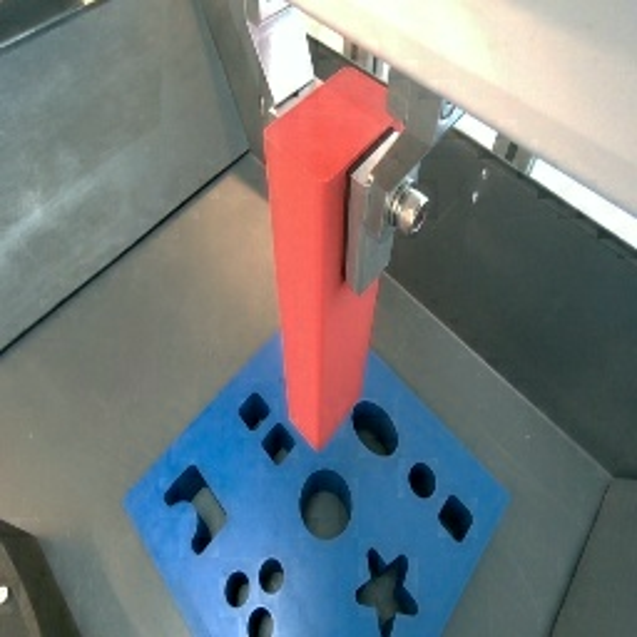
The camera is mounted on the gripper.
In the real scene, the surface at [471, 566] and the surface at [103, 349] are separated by 402 mm, point to point.
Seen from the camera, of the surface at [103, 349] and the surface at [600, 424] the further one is the surface at [103, 349].
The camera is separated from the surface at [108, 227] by 482 mm.
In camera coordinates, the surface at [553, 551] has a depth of 346 mm.
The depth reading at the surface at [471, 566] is 295 mm.
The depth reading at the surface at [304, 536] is 305 mm.
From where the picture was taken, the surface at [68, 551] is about 346 mm away.
